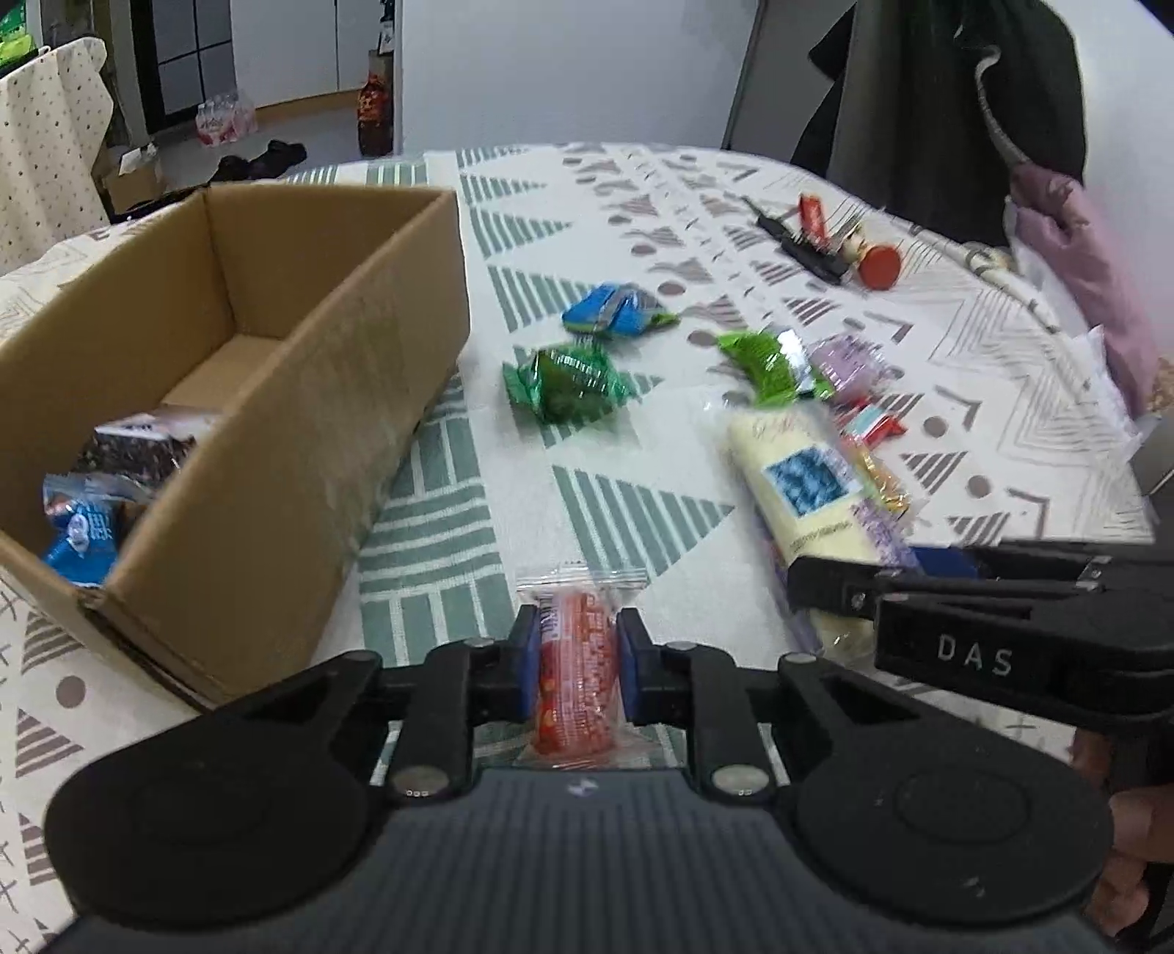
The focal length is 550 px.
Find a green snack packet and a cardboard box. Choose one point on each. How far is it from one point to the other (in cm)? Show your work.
Green snack packet: pixel (564, 382), depth ≈ 23.0 cm
Cardboard box: pixel (328, 339), depth ≈ 13.5 cm
Difference in the image plane ≈ 6.3 cm
Depth difference = 23.0 − 13.5 = 9.5 cm
Total distance = √(difference in the image plane² + depth difference²) = √(6.3² + 9.5²) = 11.4 cm
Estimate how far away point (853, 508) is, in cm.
19.0
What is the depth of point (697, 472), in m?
0.240
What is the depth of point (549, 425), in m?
0.248
